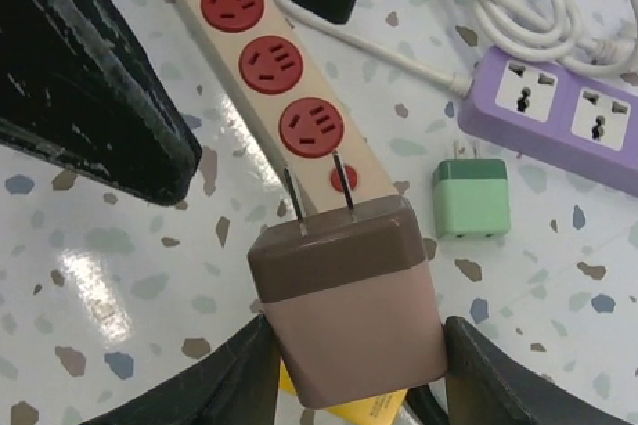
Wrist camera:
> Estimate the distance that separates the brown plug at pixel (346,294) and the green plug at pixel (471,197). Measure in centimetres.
Just about 20.7 cm.
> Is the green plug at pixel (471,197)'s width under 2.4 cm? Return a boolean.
False
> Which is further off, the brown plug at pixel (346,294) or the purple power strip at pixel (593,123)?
Farther: the purple power strip
